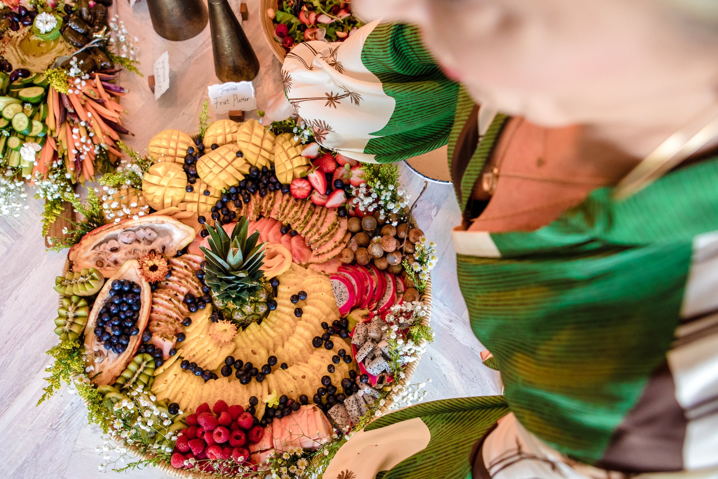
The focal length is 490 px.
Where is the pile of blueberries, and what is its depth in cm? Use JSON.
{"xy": [119, 316], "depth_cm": 80.8}
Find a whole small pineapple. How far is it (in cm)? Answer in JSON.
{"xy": [236, 273], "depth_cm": 72.4}
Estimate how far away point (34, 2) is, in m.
0.954
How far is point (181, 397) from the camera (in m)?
0.819
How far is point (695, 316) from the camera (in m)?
0.320
